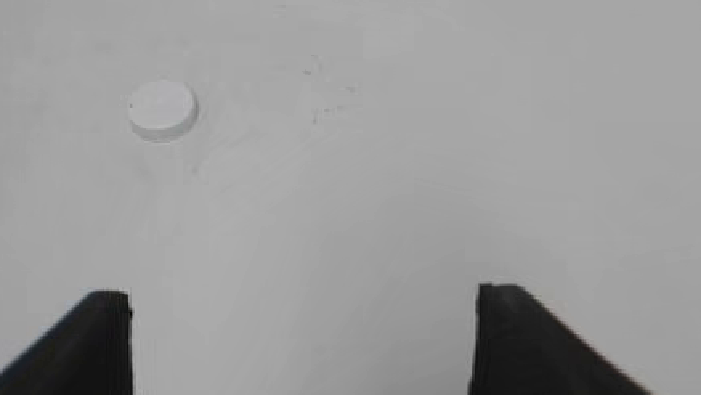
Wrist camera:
Input: how far is the white cap at [162, 106] off the gripper centerline, left or right?
A: 79 millimeters left
B: 79 millimeters right
Output: A
Input: Estimate how much forward motion is left before the fingertips come level with the white cap at [162, 106].
A: 996 millimeters
B: 583 millimeters
C: 341 millimeters
Output: C
